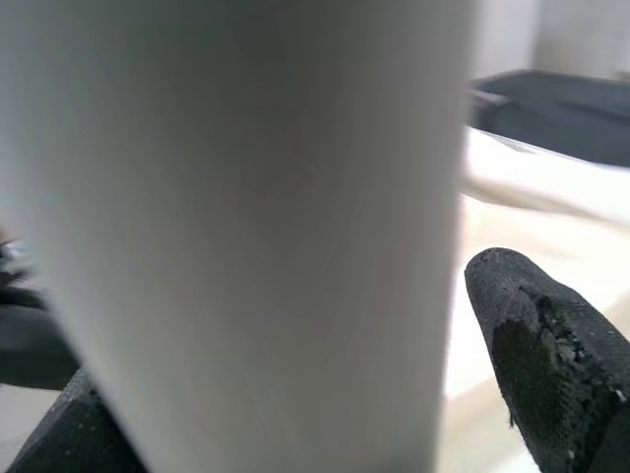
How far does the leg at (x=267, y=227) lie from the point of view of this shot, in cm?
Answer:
about 4.6 cm
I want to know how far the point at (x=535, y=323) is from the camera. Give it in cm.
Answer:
about 6.4 cm
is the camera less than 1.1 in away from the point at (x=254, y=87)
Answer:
nope
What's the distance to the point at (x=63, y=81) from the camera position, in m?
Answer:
about 0.046 m
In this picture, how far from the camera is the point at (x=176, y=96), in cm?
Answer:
about 4.2 cm
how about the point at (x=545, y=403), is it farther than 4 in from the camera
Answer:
nope
